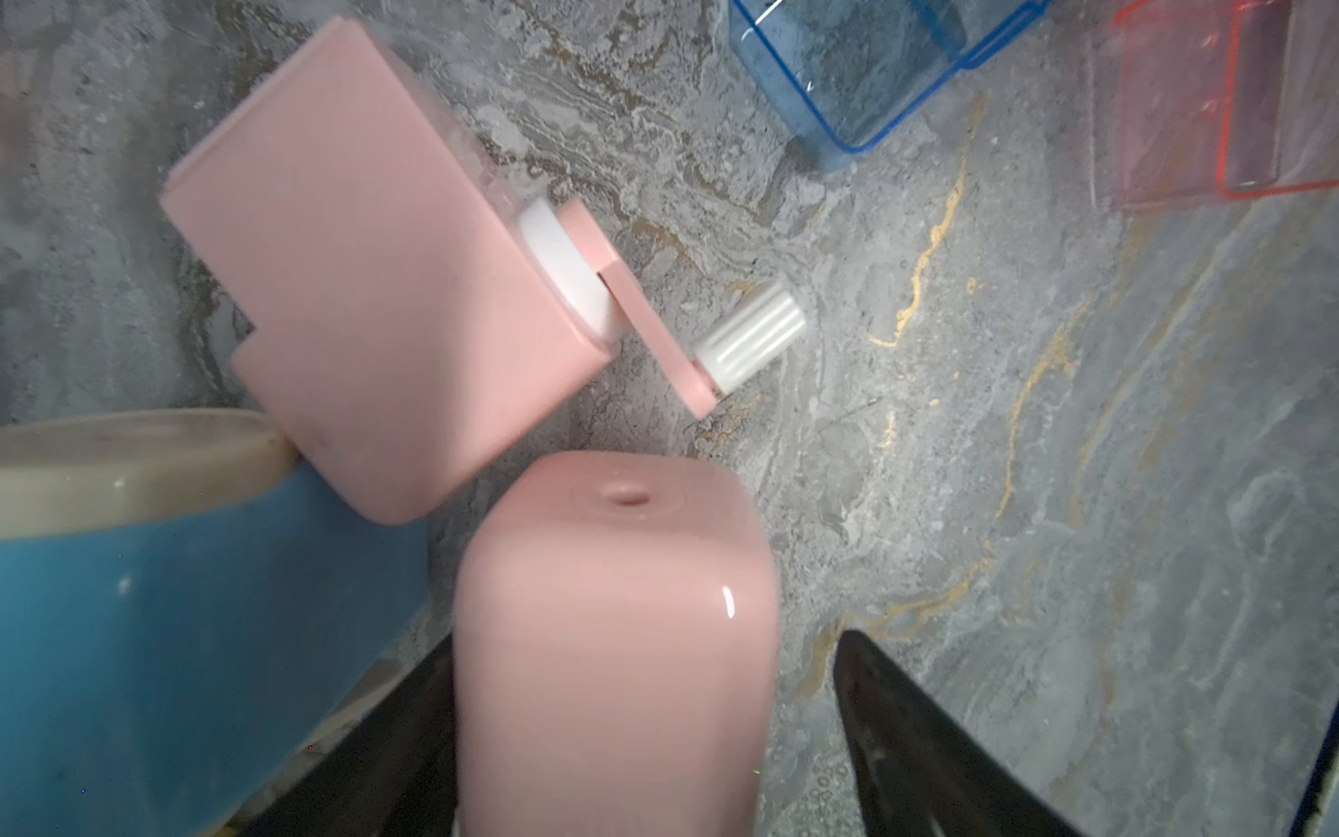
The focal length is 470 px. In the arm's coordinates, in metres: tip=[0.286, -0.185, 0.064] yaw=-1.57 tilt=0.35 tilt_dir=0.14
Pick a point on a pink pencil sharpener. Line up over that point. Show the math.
Pink pencil sharpener: at (615, 615)
Where the gripper would land: (660, 661)
Gap right in the image ≈ -0.006 m
Gap up in the image ≈ 0.022 m
Image right, in the arm's axes = (cos(yaw), sin(yaw)) = (cos(-1.57), sin(-1.57)) = (0.001, -1.000)
Image up, in the arm's axes = (-sin(yaw), cos(yaw)) = (1.000, 0.001)
Move = gap right * image right + gap up * image up = -0.006 * (0.001, -1.000) + 0.022 * (1.000, 0.001) = (0.022, 0.006) m
Target = tip + move = (0.286, -0.185) + (0.022, 0.006) = (0.308, -0.179) m
Distance to move = sqrt(0.022^2 + 0.006^2) = 0.023 m
Lined up before the move (within 0.02 m)? 0.023 >= 0.02, so no
